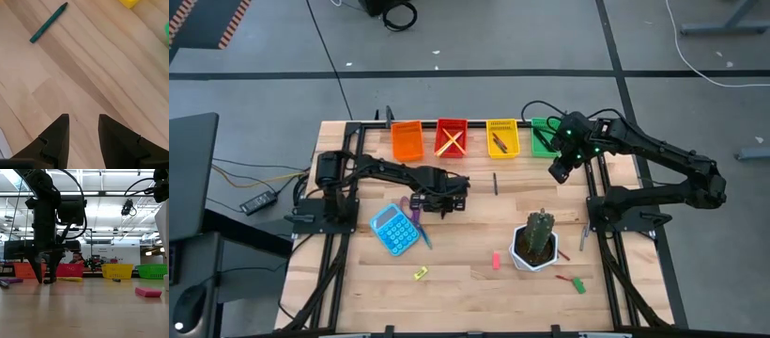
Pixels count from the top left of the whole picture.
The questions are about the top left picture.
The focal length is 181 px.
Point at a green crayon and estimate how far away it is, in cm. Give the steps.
Position in the image: (49, 23)
Edges: (31, 41), (67, 2)
Span in pixels = √((67 - 31)² + (41 - 2)²) = 53 px
Actual span ≈ 8.8 cm
Depth = focal length × actual span / span in pixels = 181 × 8.8 / 53 = 30.1 cm
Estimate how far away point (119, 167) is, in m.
0.075
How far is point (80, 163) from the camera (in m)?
0.286
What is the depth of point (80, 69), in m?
0.291
